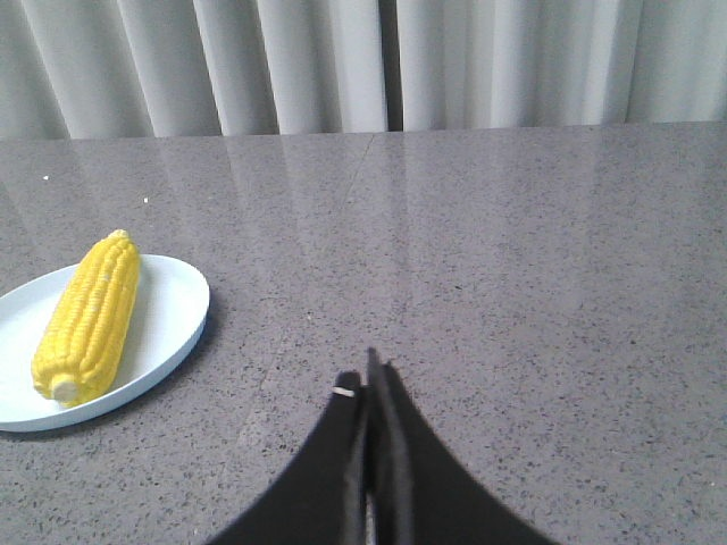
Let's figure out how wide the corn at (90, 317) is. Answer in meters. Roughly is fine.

0.05 m.

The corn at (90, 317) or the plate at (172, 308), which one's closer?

The corn.

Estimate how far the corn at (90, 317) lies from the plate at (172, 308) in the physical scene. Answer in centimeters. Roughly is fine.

7 cm.

